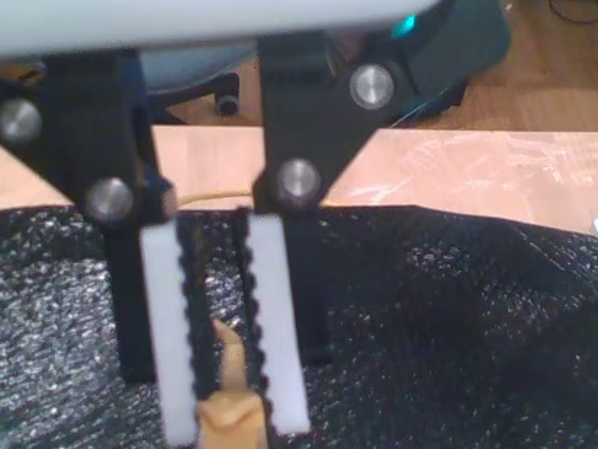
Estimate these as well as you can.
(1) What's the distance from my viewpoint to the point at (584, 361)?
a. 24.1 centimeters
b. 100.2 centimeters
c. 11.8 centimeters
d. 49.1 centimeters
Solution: d. 49.1 centimeters
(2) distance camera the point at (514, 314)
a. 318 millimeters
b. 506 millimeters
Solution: b. 506 millimeters
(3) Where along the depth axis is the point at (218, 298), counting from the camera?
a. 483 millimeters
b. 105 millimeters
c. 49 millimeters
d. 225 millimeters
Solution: a. 483 millimeters
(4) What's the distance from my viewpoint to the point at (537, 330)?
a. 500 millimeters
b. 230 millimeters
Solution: a. 500 millimeters
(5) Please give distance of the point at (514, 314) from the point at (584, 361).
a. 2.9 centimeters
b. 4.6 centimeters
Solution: b. 4.6 centimeters
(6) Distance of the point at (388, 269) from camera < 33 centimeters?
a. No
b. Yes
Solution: a. No
